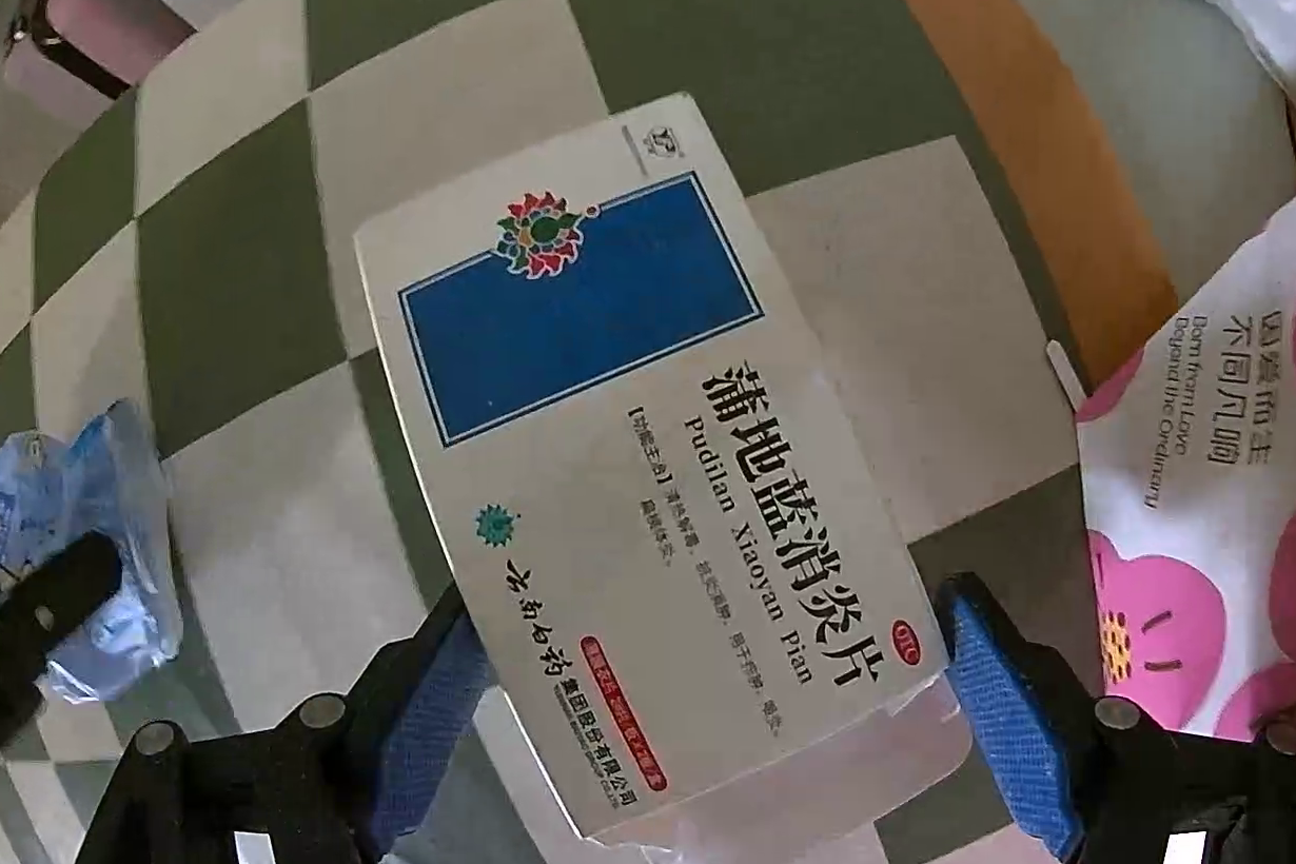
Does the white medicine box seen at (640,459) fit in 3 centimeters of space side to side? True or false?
false
